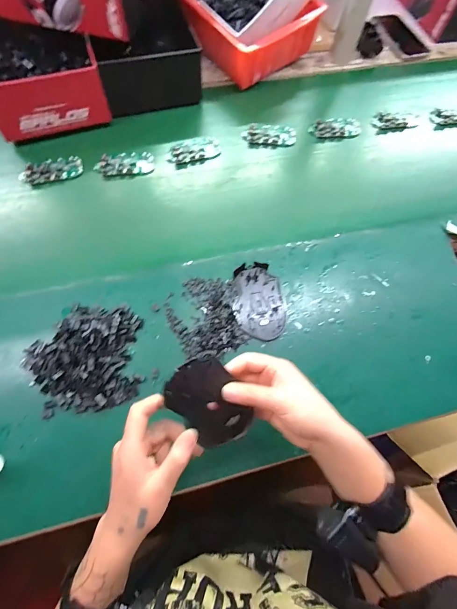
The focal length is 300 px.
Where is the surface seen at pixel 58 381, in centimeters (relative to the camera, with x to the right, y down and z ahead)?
(-21.7, 9.9, 38.7)

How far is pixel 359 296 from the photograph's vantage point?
0.466 metres

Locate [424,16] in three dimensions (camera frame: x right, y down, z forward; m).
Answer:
(0.471, -0.692, 0.728)

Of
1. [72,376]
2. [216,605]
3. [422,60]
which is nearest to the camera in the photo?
[216,605]

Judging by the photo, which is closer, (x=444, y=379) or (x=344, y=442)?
(x=344, y=442)

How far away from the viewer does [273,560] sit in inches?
14.01

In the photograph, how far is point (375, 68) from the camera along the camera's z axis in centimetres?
68.7

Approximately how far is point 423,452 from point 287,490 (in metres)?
0.274

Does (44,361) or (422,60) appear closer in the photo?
(44,361)

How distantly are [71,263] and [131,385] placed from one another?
0.212 metres

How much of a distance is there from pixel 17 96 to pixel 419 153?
0.727 meters

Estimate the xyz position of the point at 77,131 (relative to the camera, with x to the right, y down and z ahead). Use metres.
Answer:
(-0.281, -0.322, 0.566)

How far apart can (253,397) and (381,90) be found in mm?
739

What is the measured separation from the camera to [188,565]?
12.98 inches

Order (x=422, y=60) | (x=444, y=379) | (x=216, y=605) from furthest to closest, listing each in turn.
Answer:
1. (x=422, y=60)
2. (x=444, y=379)
3. (x=216, y=605)

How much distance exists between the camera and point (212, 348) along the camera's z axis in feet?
1.366

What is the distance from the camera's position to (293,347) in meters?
0.430

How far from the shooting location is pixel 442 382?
0.426 metres

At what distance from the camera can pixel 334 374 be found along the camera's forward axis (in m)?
0.418

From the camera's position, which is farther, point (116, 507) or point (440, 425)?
point (440, 425)

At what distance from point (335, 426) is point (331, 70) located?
747 millimetres

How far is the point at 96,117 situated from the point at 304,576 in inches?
29.83

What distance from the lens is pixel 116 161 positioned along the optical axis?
0.532 meters
